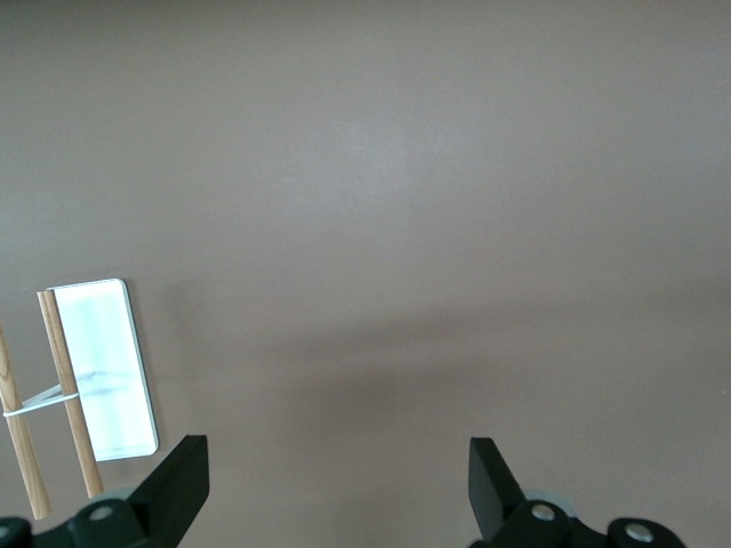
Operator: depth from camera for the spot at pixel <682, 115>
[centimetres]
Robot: That's 51.5 cm.
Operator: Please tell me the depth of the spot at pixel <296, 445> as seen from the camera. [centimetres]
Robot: The spot at pixel <296, 445> sits about 58.7 cm away.
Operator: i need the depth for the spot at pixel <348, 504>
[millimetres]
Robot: Estimated at 595 mm.
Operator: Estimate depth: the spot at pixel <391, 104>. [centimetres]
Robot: Depth: 52.7 cm.
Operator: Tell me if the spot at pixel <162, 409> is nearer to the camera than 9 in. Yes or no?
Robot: no
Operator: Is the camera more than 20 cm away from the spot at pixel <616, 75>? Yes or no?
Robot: yes
